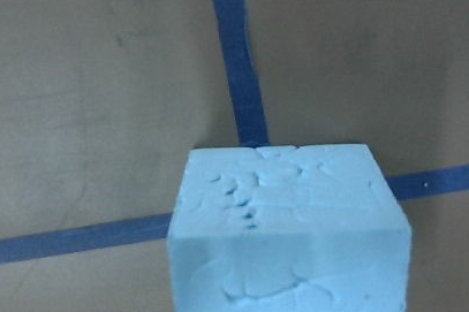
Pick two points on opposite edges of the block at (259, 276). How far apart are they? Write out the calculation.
Actual size ≈ 5.8 cm
Endpoints: (171, 276), (407, 276)
Size in pixels = 407 − 171 = 236 px
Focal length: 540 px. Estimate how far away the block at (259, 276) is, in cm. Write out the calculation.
Depth = focal length × actual size / size in pixels = 540 × 5.8 / 236 = 13.3 cm
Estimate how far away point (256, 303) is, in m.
0.135
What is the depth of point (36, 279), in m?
0.199
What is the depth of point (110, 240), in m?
0.195
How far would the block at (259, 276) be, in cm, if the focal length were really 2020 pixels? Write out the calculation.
Depth = focal length × actual size / size in pixels = 2020 × 5.8 / 236 = 49.6 cm
